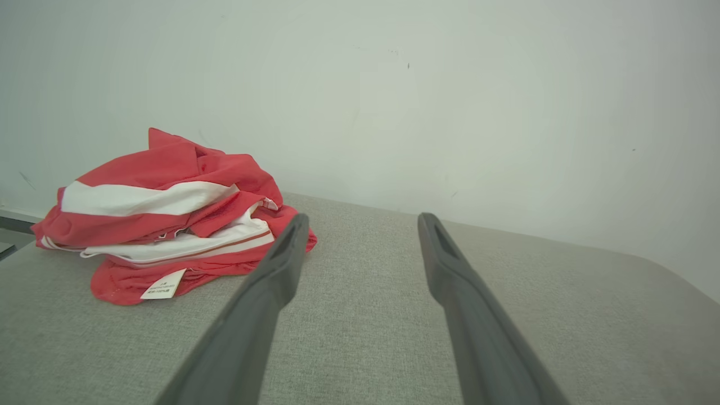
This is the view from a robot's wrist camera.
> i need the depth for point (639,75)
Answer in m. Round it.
I'd estimate 0.55 m.
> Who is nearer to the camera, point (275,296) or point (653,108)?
That's point (275,296).
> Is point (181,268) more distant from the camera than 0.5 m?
No
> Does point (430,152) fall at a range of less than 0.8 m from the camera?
Yes
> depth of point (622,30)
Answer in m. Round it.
Its depth is about 0.51 m.
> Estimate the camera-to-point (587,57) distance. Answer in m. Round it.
Approximately 0.53 m.
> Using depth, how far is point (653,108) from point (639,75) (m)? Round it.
I'd say 0.09 m.
